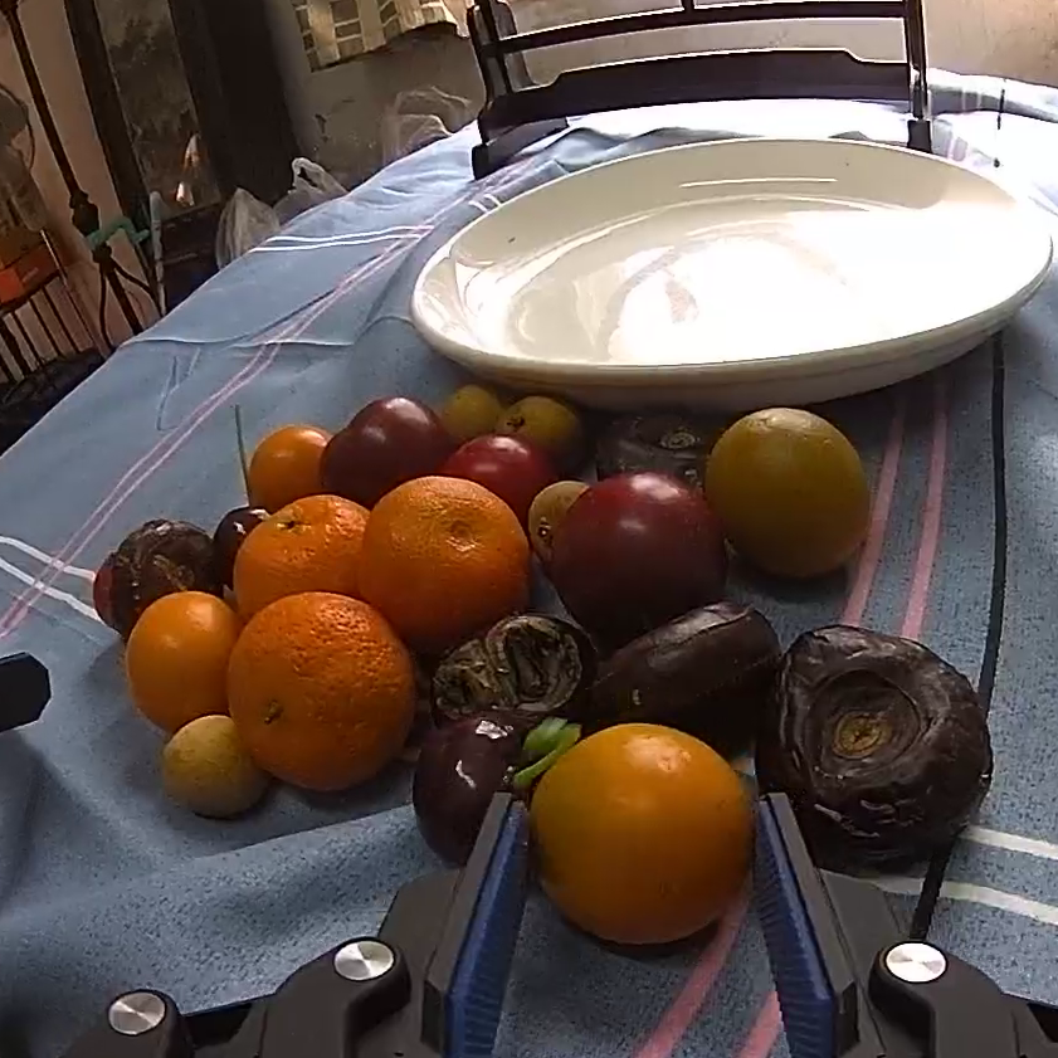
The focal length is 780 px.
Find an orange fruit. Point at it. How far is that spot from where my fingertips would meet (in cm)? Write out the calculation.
Where the fingertips would meet: at (650, 833), depth ≈ 12.9 cm
Orange fruit: at (640, 834), depth ≈ 10.9 cm
Forward = object depth - fingertip depth = 10.9 - 12.9 = -2.0 cm
Right of the fingertips ≈ -0.2 cm
Down from the fingertips ≈ -0.5 cm
Straight-line distance = sqrt(forward^2 + right^2 + down^2) = sqrt((-2.0)^2 + (-0.2)^2 + (-0.5)^2) = 2.1 cm
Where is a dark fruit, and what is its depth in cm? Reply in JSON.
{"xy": [876, 746], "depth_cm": 13.1}
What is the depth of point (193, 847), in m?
0.15
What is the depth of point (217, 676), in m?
0.17
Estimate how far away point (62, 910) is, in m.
0.12
